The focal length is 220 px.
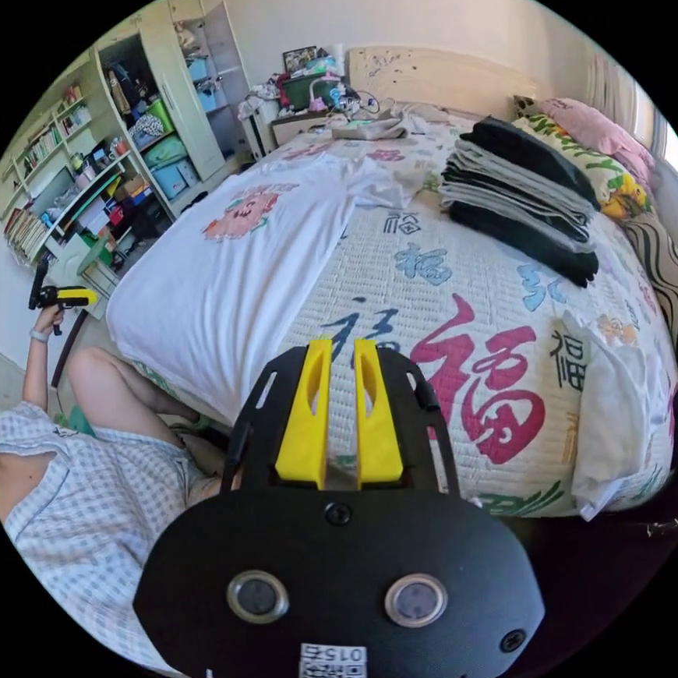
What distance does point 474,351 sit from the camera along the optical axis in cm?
23.0

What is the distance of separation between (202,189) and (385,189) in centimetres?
233.5

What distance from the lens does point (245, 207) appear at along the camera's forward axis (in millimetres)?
458

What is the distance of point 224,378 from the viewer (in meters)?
0.27

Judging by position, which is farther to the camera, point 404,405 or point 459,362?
point 459,362

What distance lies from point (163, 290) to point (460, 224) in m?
0.59

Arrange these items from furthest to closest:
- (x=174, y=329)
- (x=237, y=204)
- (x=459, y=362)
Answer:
(x=237, y=204) → (x=174, y=329) → (x=459, y=362)

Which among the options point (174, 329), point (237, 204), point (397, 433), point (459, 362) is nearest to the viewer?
point (397, 433)

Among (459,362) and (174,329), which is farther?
(174,329)

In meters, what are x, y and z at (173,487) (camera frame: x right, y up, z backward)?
(-0.280, -0.247, -0.250)

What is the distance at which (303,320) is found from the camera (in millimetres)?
282

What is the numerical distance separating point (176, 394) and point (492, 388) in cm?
55.3

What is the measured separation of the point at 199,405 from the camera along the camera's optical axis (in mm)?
359

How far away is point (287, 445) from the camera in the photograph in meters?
0.06

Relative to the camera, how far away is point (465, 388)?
214mm

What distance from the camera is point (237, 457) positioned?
0.199 feet

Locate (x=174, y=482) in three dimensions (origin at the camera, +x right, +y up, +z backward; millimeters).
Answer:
(-283, -243, -259)

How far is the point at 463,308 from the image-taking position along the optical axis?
10.04 inches

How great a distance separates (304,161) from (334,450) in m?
0.75

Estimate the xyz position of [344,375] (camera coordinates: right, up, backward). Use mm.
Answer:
(6, -39, -237)

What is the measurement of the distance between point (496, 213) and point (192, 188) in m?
2.53

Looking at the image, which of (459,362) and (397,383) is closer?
(397,383)
